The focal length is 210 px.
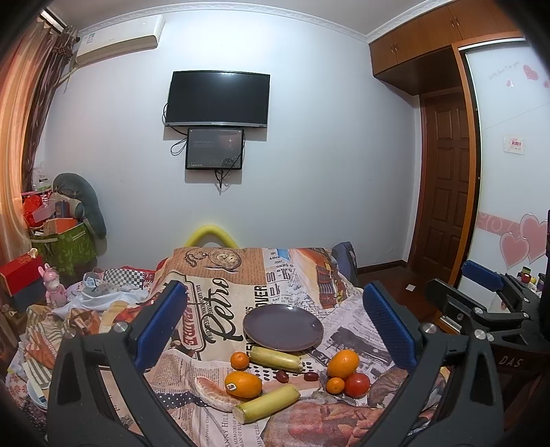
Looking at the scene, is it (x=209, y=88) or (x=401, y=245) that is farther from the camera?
(x=401, y=245)

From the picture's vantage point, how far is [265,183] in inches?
60.83

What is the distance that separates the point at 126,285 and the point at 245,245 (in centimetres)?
97.3

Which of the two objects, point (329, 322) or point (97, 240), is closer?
point (329, 322)

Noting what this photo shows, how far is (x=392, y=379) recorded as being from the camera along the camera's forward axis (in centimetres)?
28.9

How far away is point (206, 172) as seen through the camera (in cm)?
141.2

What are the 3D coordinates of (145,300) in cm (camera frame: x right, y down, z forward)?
(-47.2, 28.5, 62.2)

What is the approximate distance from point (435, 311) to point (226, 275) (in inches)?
66.86

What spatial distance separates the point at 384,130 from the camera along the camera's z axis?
1.73 metres

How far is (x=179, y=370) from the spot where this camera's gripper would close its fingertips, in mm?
334

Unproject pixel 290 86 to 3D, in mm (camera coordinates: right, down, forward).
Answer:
(119, -1066, 1418)

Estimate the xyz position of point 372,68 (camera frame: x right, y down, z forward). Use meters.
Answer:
(0.965, -1.526, 1.540)

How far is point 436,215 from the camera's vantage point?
66.88 inches

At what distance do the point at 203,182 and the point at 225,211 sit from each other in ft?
0.86

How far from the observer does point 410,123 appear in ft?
5.92

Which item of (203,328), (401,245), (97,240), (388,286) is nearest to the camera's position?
(203,328)

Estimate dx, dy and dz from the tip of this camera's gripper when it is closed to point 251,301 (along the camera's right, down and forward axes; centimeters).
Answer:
(-7.1, 20.2, 46.0)

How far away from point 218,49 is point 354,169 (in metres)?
1.53

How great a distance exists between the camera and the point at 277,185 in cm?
157.1

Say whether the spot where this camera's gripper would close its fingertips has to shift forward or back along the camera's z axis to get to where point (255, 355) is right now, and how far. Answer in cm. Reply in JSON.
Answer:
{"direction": "forward", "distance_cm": 22.7}

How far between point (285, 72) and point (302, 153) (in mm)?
699

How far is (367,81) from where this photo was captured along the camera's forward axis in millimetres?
1568

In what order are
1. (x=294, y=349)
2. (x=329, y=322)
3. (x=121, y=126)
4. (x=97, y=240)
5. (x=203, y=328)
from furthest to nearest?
1. (x=97, y=240)
2. (x=121, y=126)
3. (x=329, y=322)
4. (x=203, y=328)
5. (x=294, y=349)

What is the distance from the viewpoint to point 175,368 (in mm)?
290

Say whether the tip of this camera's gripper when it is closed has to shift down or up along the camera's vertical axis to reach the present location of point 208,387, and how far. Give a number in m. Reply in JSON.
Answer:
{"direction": "down", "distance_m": 0.247}

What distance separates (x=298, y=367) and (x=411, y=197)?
229.4 cm

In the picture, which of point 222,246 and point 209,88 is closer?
point 209,88
